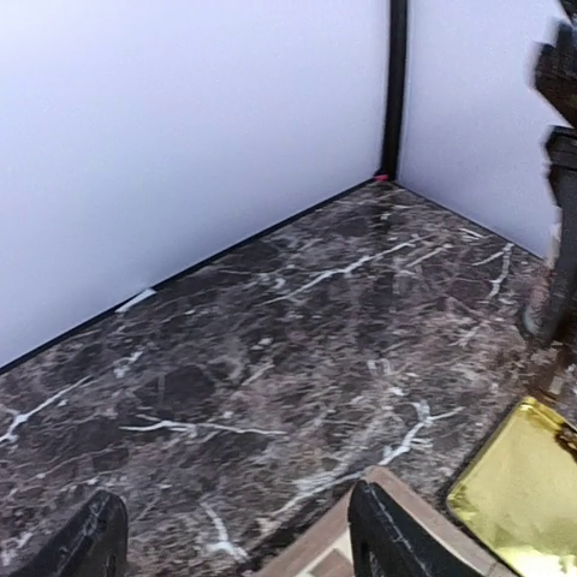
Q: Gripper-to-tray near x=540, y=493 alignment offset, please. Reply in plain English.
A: Lining up the fingers on the tray near x=540, y=493 means moving them 0.301 m to the right and 0.212 m down.
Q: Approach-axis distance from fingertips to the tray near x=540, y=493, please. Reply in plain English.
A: Ignoring sideways offset, the tray near x=540, y=493 is ahead of the fingertips along the gripper's axis by 0.123 m.
